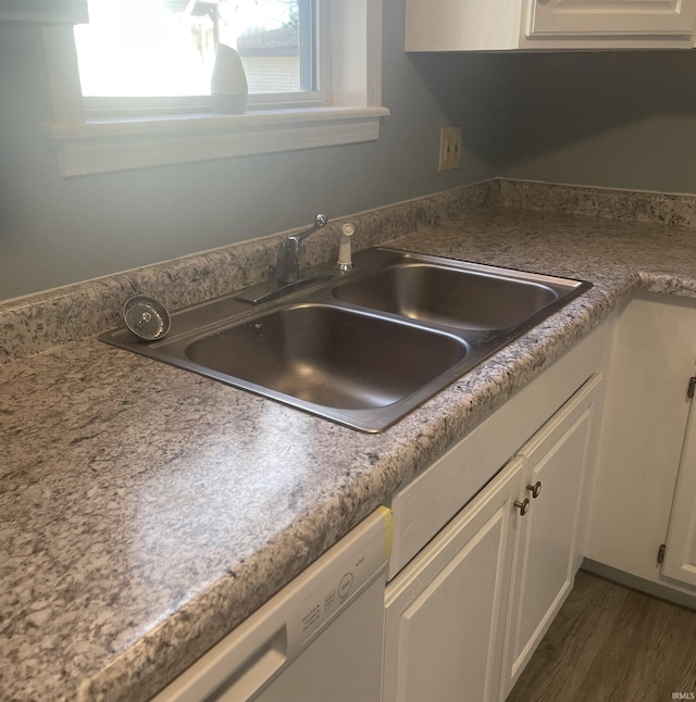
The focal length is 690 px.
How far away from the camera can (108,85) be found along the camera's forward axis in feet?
3.95

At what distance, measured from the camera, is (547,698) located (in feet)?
4.91

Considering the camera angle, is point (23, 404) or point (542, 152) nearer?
point (23, 404)

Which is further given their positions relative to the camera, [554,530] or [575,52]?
[575,52]

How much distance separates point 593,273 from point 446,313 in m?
0.32

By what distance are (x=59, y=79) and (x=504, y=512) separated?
3.11 ft

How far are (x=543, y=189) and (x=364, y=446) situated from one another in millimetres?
1572

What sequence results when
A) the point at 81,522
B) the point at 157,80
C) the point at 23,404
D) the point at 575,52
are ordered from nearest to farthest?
1. the point at 81,522
2. the point at 23,404
3. the point at 157,80
4. the point at 575,52

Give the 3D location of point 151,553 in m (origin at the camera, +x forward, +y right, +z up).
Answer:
(0.59, -0.17, -0.18)

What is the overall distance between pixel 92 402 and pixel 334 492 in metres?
0.37

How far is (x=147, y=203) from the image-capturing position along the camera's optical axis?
1.17m

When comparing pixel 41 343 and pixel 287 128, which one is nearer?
pixel 41 343

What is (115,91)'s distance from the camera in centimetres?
122

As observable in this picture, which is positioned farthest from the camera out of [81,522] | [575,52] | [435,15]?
[575,52]

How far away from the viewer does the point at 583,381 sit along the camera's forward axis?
1398 mm

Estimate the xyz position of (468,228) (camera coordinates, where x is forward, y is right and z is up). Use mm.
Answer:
(1863, 325, 331)

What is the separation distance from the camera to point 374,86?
1.58 meters

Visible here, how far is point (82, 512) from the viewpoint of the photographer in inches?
25.7

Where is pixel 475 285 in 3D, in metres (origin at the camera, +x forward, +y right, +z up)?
(1.48, 0.28, 0.14)

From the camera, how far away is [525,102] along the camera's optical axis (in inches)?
82.0

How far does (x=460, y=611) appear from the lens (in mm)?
1047

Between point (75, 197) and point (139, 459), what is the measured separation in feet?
1.68

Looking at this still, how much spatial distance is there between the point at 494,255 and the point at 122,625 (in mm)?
1247
